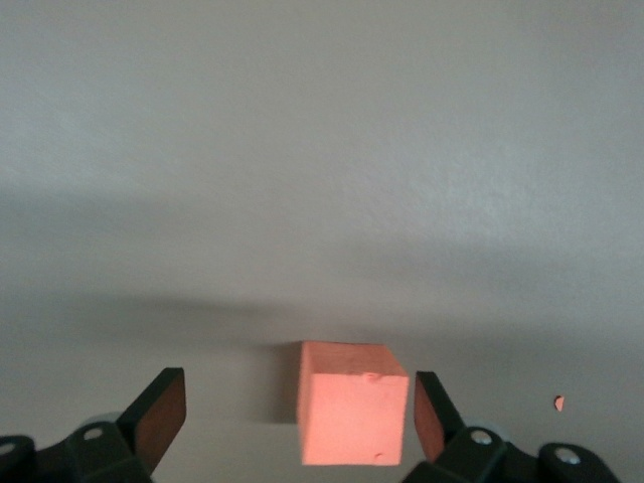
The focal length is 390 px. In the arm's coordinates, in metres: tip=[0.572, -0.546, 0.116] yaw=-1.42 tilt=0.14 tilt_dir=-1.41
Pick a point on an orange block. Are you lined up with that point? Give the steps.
Orange block: at (352, 396)
Where the gripper would land: (287, 318)
Offset right in the picture ≈ 0.035 m
Offset up in the picture ≈ -0.033 m
Picture right, in the arm's axes = (cos(yaw), sin(yaw)) = (cos(-1.42), sin(-1.42)) = (0.150, -0.989)
Picture up, in the arm's axes = (-sin(yaw), cos(yaw)) = (0.989, 0.150)
Move = offset right × picture right + offset up × picture up = 0.035 × (0.150, -0.989) + (-0.033) × (0.989, 0.150) = (-0.027, -0.040) m
New position = tip + move = (0.572, -0.546) + (-0.027, -0.040) = (0.545, -0.586) m
Length of the move = √((-0.027)² + (-0.040)²) = 0.048 m
Lined up (within 0.02 m)? 0.048 ≥ 0.02, so no
